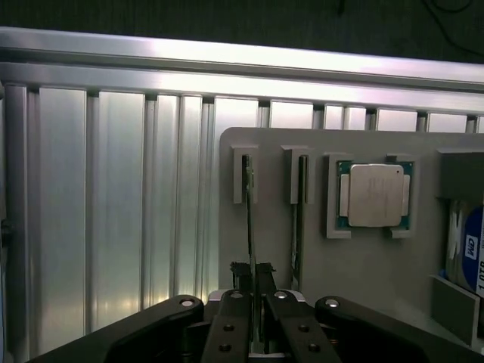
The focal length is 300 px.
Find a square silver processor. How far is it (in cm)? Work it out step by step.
Position in the image: (375, 196)
Edge pixels: (375, 164), (375, 227)
Apparent span = 227 - 164 = 63 px
Physical span ≈ 4.3 cm
Distance from the camera = focal length · physical span / apparent span = 300 · 4.3 / 63 = 20.5 cm
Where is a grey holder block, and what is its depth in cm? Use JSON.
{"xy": [240, 150], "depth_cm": 19.1}
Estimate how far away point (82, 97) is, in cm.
20.3
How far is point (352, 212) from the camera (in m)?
0.201
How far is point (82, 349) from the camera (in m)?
0.074
